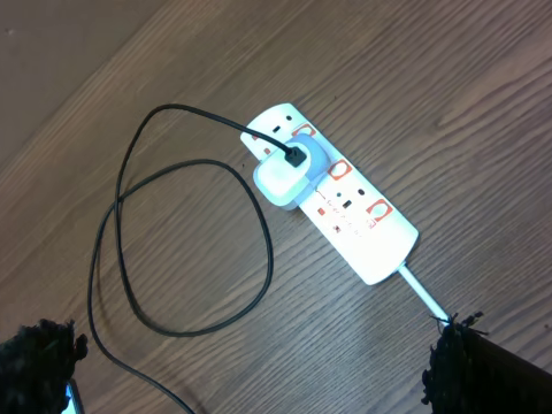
Distance from the claw tips to the strip at (354, 213) is estimated at 266 millimetres.
